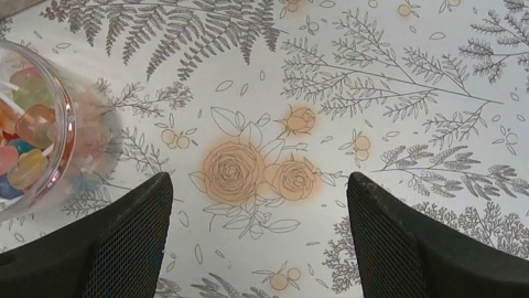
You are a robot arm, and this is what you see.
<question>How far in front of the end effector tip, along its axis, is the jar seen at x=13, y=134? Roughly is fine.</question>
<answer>Something like 0.07 m.</answer>
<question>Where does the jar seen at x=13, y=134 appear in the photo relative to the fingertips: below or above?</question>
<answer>In the photo, the jar seen at x=13, y=134 is above the fingertips.</answer>
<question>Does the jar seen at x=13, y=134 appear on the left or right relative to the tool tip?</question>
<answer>Left.</answer>
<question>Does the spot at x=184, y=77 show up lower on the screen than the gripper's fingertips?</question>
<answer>No.</answer>
